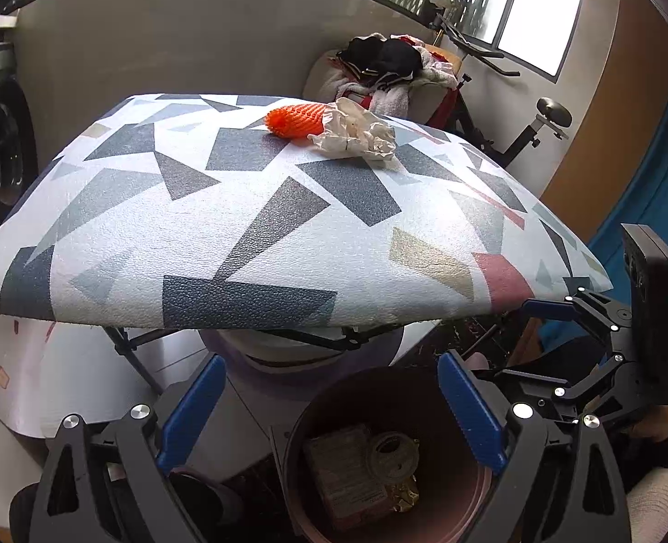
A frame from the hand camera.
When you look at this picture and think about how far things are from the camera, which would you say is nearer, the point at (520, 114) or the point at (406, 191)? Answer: the point at (406, 191)
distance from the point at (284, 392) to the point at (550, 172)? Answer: 1626 millimeters
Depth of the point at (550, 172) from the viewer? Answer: 1125 millimeters
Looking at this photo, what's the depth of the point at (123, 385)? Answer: 403 millimeters
